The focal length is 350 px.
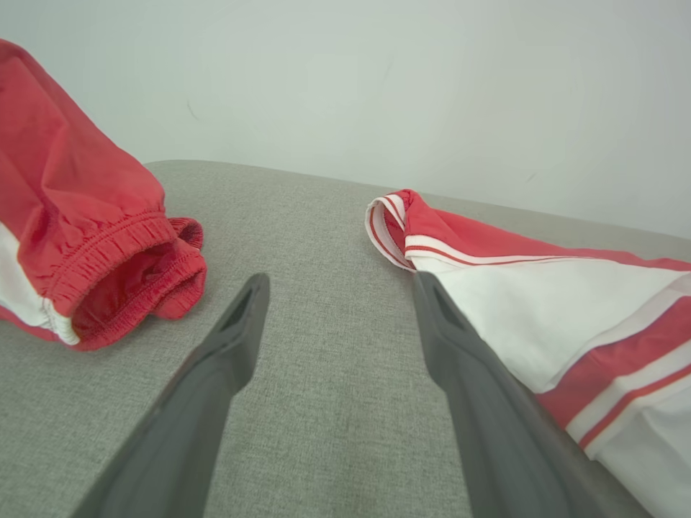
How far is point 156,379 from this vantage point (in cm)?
18.7

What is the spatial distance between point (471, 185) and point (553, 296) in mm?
457

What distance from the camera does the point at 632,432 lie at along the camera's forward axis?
0.152 metres

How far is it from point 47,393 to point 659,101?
2.567 feet

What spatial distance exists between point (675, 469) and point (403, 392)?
0.411 ft

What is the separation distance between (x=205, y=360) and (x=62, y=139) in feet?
0.657

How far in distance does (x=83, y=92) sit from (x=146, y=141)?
0.132 m

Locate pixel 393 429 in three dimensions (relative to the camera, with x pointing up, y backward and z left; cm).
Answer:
(-8.9, -17.8, -2.5)

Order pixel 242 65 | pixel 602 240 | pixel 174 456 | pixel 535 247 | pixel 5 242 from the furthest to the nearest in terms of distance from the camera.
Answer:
pixel 242 65 > pixel 602 240 > pixel 535 247 > pixel 5 242 > pixel 174 456

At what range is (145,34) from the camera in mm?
557

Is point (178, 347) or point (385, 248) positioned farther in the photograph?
point (385, 248)

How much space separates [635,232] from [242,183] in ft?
1.562

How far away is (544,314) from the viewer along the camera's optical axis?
7.47 inches

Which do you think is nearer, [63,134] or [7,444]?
[7,444]

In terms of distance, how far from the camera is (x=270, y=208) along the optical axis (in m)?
0.355

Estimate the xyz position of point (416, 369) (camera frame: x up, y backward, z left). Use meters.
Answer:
(-0.066, -0.207, -0.042)

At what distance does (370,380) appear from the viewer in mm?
198

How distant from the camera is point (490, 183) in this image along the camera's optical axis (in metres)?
0.613

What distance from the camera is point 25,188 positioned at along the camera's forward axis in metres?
0.175

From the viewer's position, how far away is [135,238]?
17.9cm

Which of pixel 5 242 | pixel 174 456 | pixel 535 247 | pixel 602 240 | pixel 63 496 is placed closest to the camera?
pixel 174 456

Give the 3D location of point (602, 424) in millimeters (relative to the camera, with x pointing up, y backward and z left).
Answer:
(-78, -160, -122)
